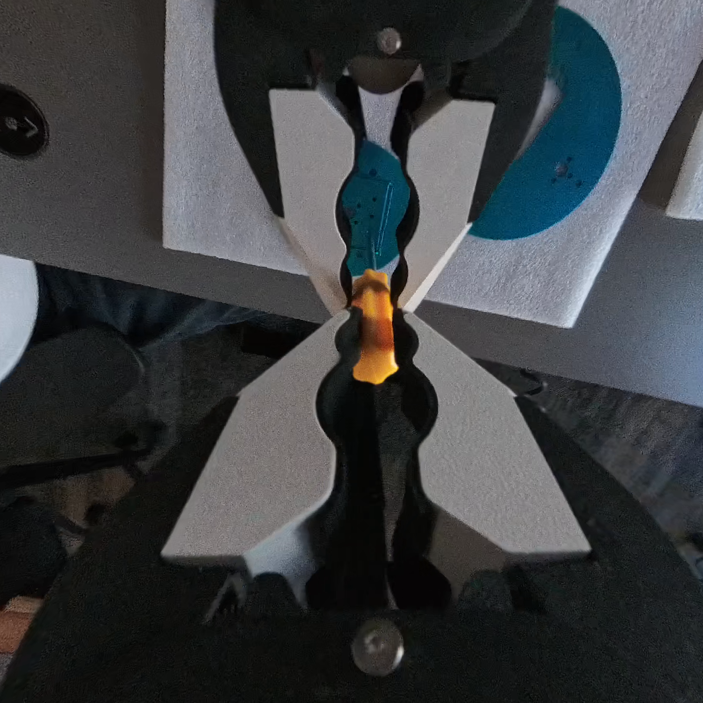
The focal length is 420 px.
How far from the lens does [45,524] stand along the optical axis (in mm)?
818

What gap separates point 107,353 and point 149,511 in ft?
1.331

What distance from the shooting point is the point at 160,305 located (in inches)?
17.22

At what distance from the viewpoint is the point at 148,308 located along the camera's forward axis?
1.431 feet

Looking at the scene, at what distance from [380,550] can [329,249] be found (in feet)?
1.799

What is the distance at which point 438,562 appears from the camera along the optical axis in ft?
0.240

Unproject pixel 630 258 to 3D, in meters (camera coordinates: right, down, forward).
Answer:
(0.192, -0.064, 0.277)

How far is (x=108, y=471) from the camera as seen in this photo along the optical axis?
1304 mm

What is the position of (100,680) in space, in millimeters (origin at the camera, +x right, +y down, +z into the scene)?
(-30, 39, 53)

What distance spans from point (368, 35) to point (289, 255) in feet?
0.552

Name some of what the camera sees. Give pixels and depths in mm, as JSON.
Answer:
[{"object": "black round insert", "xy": [9, 121], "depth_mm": 240}, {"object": "large blue round plate", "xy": [574, 151], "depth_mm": 241}, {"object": "handle", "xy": [373, 338], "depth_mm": 139}, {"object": "bracket", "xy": [371, 195], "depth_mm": 252}]

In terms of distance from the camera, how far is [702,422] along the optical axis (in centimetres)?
122.5

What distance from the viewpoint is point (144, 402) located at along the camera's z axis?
3.865ft

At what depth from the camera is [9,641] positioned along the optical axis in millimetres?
368

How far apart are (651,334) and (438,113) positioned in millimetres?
277
